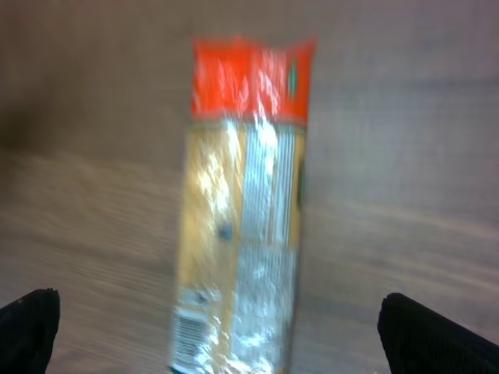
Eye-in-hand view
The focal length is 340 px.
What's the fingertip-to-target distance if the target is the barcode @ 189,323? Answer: 5.9 inches.
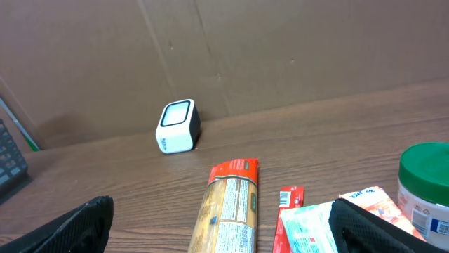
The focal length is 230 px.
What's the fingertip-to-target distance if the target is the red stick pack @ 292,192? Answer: 10.1 inches.
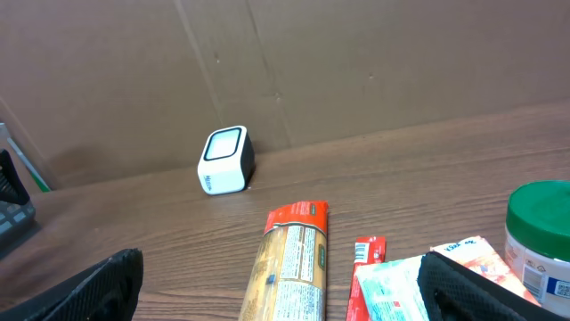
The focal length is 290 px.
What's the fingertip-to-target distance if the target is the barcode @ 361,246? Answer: 10.0 inches.
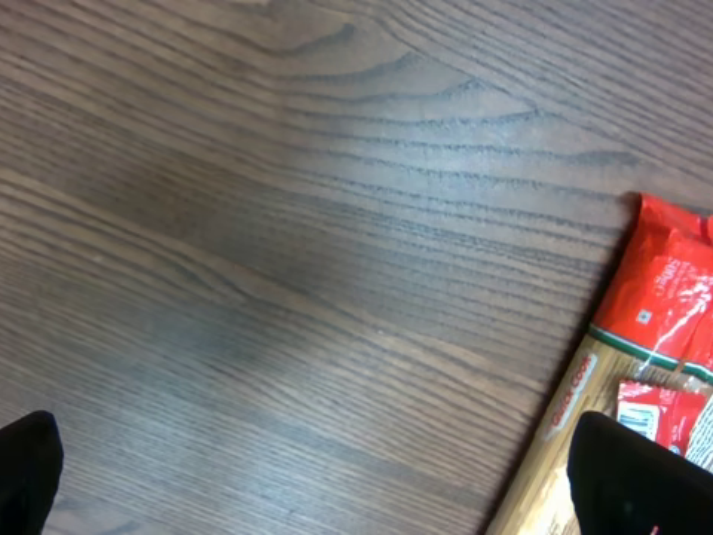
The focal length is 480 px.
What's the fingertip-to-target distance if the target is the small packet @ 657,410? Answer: 7.8 inches.
